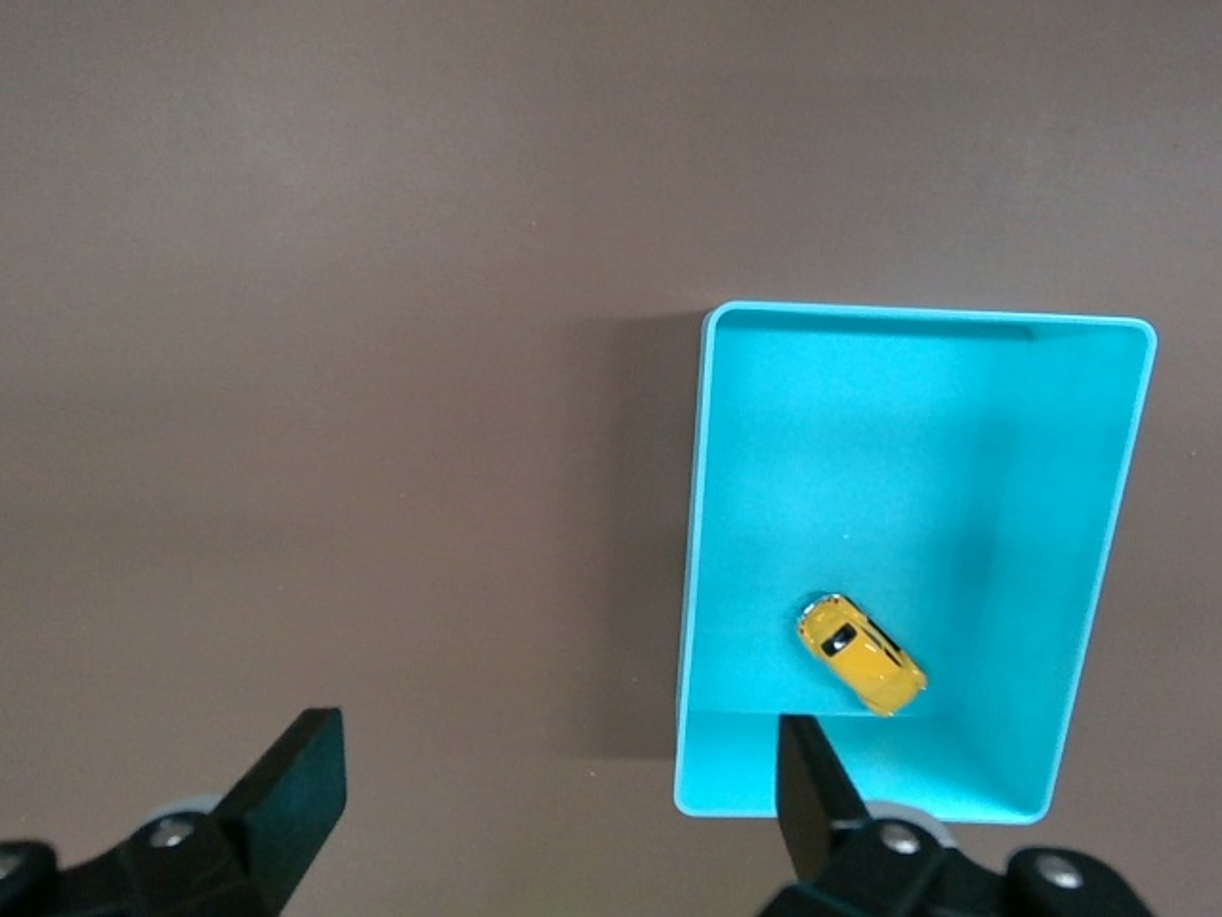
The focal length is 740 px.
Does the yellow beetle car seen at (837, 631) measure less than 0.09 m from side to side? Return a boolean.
True
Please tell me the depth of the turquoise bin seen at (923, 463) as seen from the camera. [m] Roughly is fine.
0.51
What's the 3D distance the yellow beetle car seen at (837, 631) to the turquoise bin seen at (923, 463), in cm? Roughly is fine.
13
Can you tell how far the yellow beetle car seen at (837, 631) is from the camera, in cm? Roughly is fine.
51
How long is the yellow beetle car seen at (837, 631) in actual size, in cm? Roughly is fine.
9
